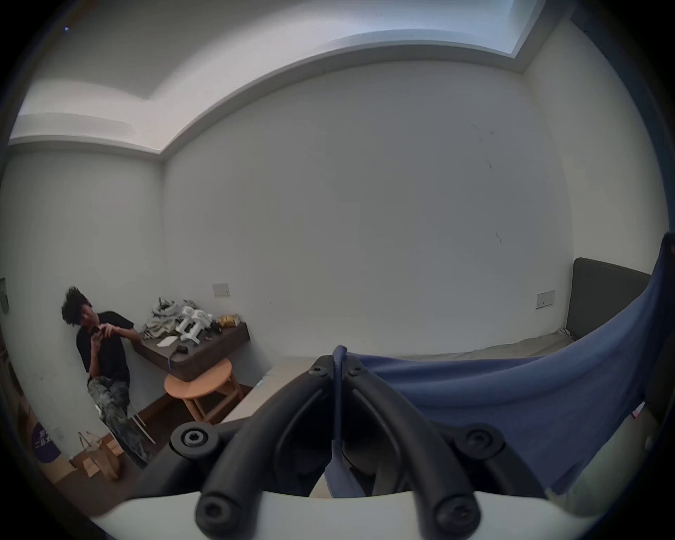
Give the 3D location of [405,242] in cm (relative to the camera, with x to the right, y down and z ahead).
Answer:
(34.1, -14.2, 96.8)

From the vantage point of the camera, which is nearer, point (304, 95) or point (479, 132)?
point (479, 132)

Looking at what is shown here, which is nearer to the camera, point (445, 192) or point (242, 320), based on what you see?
point (445, 192)

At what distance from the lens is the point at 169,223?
140.7cm

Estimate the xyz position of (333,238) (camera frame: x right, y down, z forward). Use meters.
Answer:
(-0.025, -0.174, 1.056)

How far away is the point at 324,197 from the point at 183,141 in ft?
5.04

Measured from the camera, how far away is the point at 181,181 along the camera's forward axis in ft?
4.25

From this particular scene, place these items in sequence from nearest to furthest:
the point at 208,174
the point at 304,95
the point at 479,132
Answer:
1. the point at 479,132
2. the point at 304,95
3. the point at 208,174

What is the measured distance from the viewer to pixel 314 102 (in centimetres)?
94.7

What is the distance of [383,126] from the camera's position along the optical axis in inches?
34.95

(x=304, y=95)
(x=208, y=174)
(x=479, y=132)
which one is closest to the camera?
(x=479, y=132)

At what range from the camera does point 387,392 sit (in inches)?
2.81

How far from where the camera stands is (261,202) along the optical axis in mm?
1128

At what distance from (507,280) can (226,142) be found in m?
2.05

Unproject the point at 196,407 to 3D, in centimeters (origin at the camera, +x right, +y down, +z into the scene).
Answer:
(-75.4, 73.2, 71.9)

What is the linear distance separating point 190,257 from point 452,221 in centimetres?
188.4

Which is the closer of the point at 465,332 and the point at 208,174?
the point at 465,332

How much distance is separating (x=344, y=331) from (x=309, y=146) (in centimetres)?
110.0

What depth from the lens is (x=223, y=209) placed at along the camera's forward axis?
3.965 ft

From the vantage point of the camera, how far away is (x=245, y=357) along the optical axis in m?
1.38

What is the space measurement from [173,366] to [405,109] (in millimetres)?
1911

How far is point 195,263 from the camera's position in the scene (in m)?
1.36

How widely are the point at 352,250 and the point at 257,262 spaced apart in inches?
23.85
